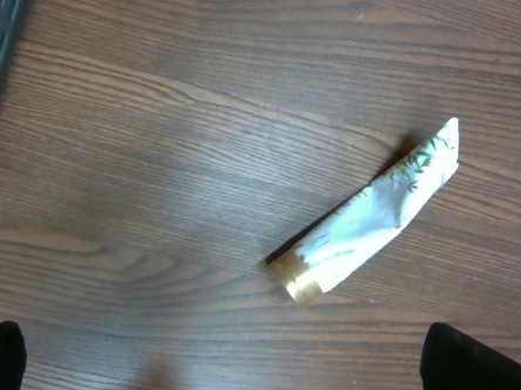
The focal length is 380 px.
Is the breadth of the white tube at (362, 225) smaller than 0.02m? Answer yes or no.

no

What distance is the white tube at (362, 225) from the camera at, in meters?

0.339m

The white tube at (362, 225) — how long is it, in meters?

0.195m

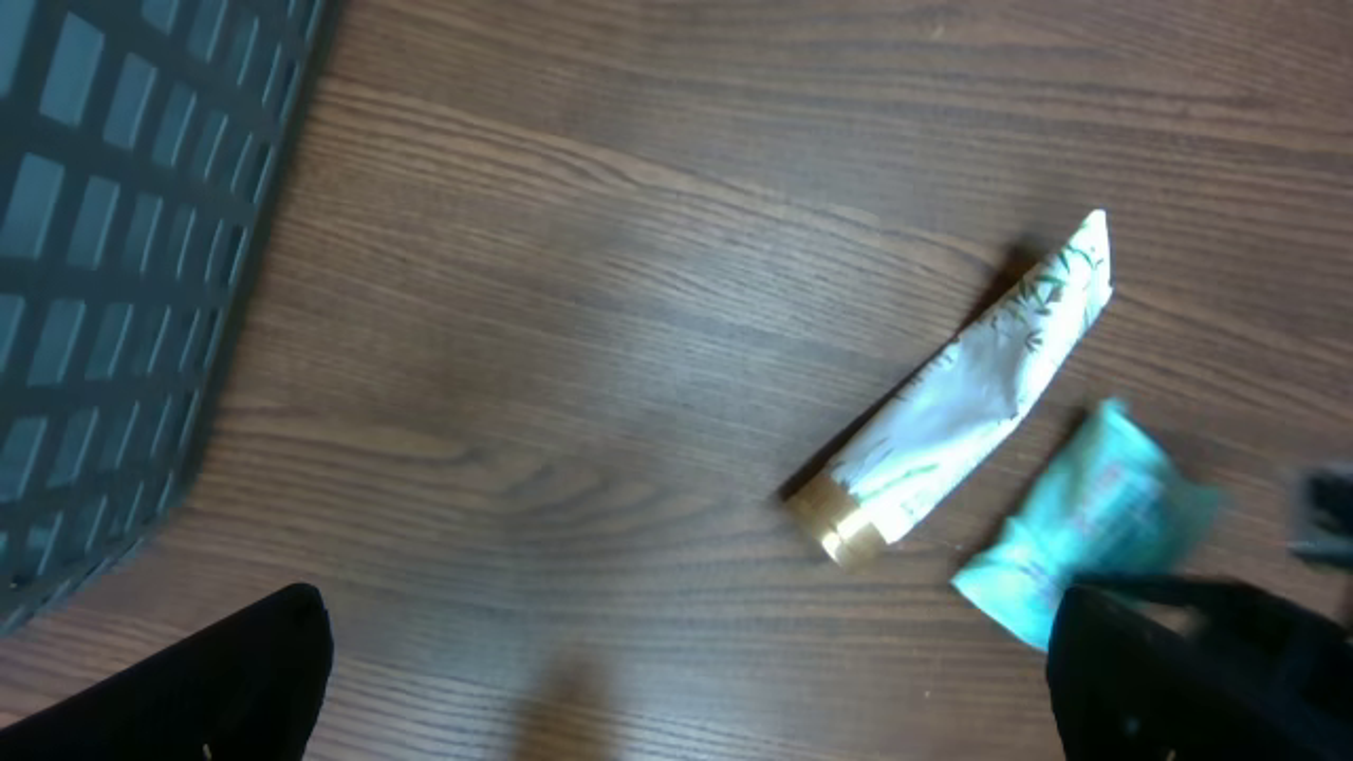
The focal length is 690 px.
What distance is the grey plastic basket at (157, 85) from the camera at, in meters?

0.213m

The tube at (965, 400) — how long is it, in meters?

0.196m

